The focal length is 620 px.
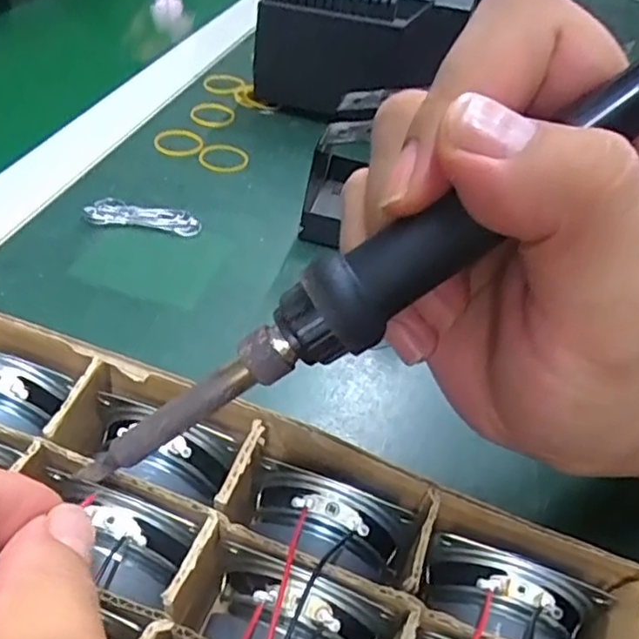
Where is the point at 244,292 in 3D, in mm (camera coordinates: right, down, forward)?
(-37, -13, 304)

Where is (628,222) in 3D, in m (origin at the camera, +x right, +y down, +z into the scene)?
(0.055, -0.017, 0.115)

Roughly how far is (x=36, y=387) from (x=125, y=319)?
0.096m

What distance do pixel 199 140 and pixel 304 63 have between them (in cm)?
9.5

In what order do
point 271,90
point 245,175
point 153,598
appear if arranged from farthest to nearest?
point 271,90, point 245,175, point 153,598

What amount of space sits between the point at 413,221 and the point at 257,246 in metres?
0.216

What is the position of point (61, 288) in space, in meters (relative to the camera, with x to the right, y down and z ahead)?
(-0.123, -0.014, 0.292)

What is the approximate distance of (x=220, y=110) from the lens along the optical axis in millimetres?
454

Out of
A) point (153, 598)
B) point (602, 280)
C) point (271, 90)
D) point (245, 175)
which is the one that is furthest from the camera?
point (271, 90)

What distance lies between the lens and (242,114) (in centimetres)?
45.7

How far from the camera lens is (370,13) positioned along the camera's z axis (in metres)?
0.411

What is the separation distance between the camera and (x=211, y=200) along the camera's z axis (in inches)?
14.64

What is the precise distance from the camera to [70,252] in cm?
31.1

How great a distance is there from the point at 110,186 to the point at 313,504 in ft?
0.844

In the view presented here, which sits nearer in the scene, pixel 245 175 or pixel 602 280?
pixel 602 280

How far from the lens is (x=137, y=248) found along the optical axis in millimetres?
324

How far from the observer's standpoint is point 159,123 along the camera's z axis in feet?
1.394

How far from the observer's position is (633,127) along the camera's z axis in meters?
0.132

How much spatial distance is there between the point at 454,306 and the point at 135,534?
101 mm

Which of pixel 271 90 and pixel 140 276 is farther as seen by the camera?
pixel 271 90

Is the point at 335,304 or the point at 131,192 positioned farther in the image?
the point at 131,192

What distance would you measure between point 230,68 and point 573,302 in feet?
1.590

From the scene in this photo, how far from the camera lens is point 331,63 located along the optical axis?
0.443 metres
